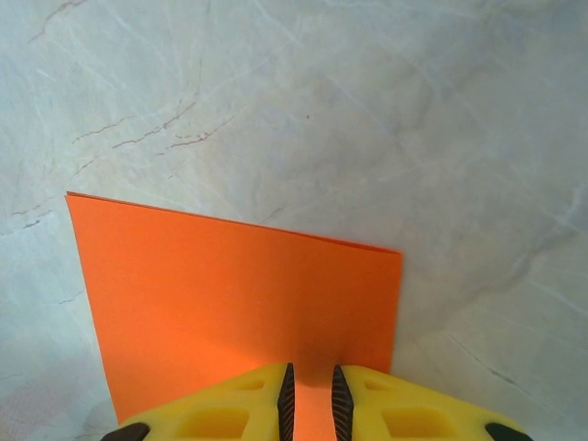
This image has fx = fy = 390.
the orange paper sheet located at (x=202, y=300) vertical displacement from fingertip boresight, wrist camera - 13 millimetres up
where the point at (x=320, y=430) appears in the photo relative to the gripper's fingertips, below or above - below
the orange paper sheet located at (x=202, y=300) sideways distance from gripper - 30 millimetres to the left
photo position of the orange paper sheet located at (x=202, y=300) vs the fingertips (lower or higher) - higher
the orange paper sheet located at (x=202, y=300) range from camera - 101 millimetres
